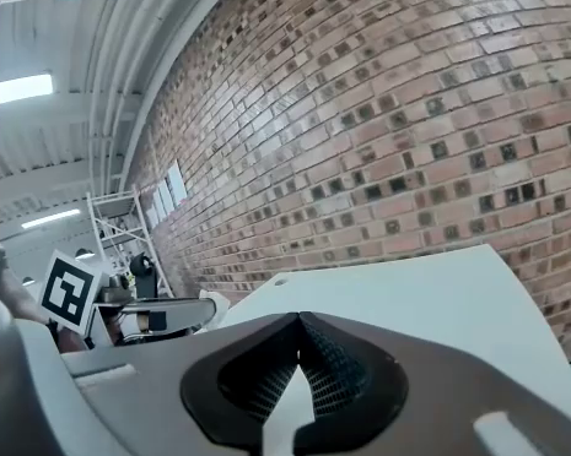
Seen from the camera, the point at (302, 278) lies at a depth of 69.7 centimetres.
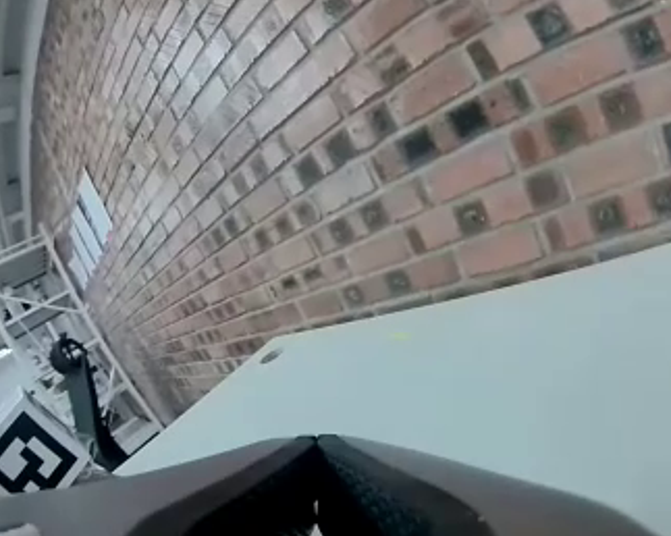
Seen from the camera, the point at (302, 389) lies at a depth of 44.4 centimetres.
